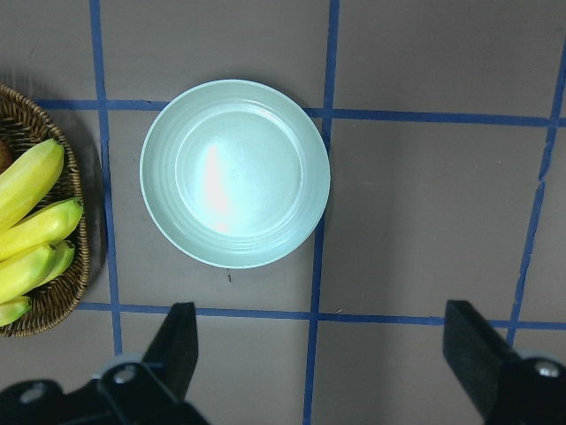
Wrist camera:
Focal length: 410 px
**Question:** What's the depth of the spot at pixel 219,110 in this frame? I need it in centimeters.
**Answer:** about 43.1 cm

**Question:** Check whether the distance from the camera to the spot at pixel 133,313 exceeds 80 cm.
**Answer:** no

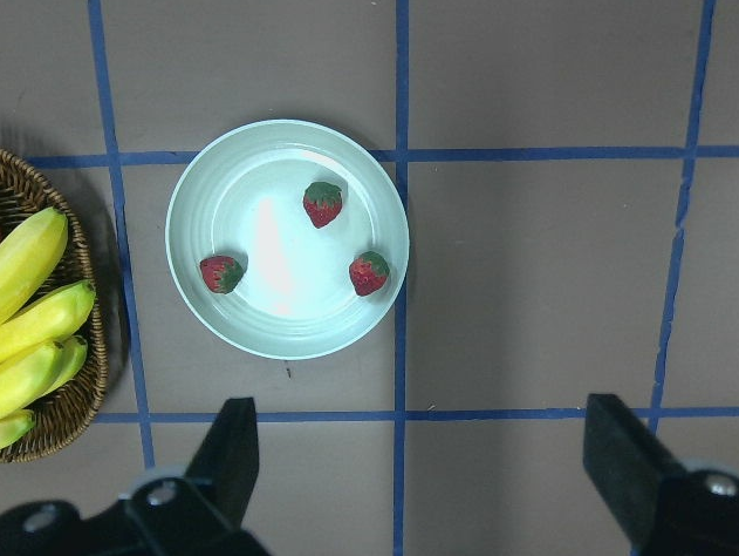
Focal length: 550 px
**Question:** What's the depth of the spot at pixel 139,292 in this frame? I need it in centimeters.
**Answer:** about 49.0 cm

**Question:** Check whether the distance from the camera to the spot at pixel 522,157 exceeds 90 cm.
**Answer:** no

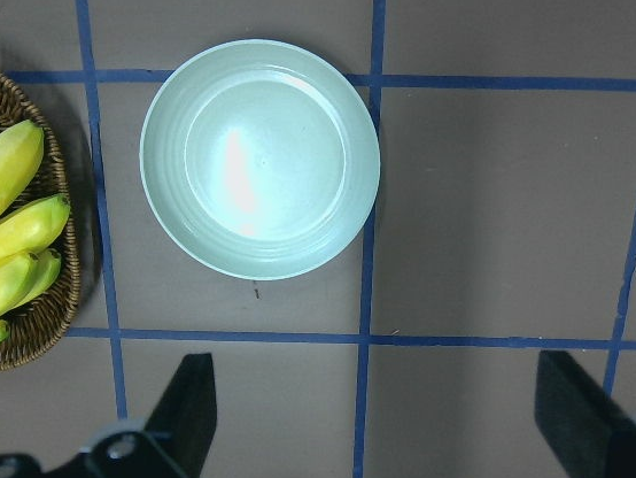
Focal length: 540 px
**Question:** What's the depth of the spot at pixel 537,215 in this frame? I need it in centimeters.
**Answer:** about 47.2 cm

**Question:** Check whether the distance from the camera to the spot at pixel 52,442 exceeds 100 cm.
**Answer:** no

